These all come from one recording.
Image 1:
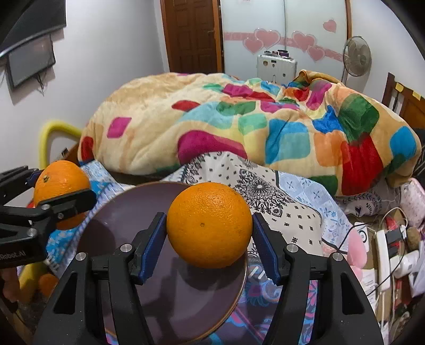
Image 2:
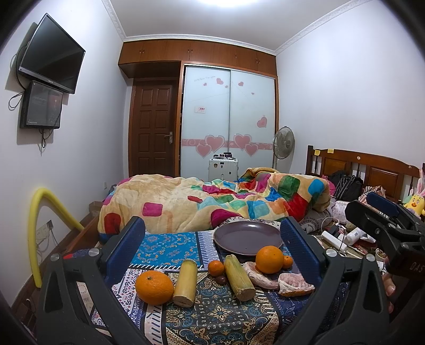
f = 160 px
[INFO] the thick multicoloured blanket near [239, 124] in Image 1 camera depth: 410 mm.
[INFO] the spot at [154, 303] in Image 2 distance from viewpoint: 188 mm.
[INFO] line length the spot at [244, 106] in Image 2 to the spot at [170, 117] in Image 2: 1286 mm.
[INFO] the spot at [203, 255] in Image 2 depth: 365 mm.
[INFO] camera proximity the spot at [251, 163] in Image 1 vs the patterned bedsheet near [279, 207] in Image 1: The patterned bedsheet near [279, 207] in Image 1.
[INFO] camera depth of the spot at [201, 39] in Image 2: 1932 mm.
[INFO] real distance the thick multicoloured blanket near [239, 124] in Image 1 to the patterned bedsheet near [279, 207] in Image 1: 278 mm.
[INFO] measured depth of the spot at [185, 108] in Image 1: 483 mm.
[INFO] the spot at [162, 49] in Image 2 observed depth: 1887 mm.
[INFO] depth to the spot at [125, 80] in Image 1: 1500 mm.
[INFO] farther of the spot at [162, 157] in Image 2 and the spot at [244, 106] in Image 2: The spot at [162, 157] in Image 2.
